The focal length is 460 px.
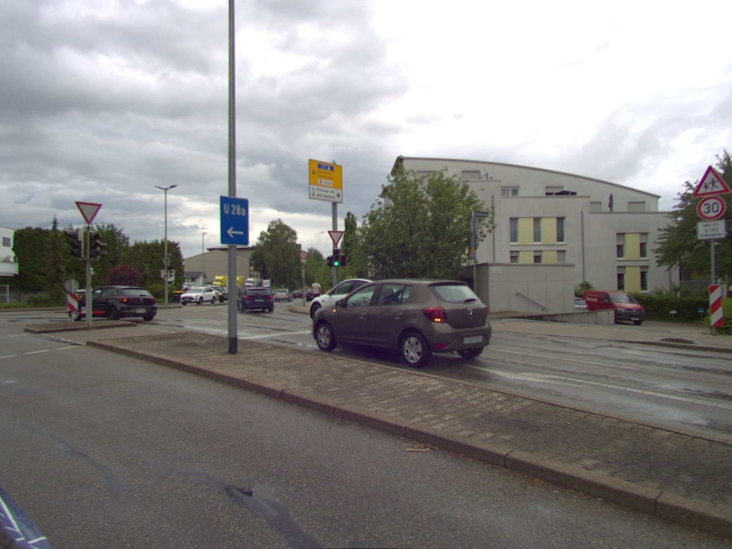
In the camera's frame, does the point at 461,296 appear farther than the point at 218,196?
No

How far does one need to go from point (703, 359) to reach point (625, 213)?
115ft

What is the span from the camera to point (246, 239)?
873 cm

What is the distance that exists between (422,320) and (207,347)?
16.0 feet

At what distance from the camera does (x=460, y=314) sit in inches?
279

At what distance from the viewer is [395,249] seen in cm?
2036

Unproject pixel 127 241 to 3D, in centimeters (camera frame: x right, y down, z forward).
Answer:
(-3055, -407, 5826)

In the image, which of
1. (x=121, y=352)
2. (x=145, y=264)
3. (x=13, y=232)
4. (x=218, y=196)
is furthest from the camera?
(x=13, y=232)

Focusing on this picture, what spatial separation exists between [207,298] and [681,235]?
128ft

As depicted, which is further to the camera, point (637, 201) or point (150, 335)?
point (637, 201)

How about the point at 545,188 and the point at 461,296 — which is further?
the point at 545,188

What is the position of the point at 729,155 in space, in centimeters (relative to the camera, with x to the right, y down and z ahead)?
(2361, -748, 2981)

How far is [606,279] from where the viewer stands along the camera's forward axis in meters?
38.9

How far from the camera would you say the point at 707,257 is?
3063cm

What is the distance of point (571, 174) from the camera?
41195 mm

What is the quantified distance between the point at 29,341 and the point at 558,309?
2115 centimetres

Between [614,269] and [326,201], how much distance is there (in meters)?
29.0

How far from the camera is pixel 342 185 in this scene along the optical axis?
2211 centimetres

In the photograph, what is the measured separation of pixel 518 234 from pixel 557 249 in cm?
355

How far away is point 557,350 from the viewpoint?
9705 millimetres

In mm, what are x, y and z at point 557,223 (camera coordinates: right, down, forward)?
(16233, -4236, 38881)

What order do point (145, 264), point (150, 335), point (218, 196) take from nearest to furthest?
point (218, 196) < point (150, 335) < point (145, 264)

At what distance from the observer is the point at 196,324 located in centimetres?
1681
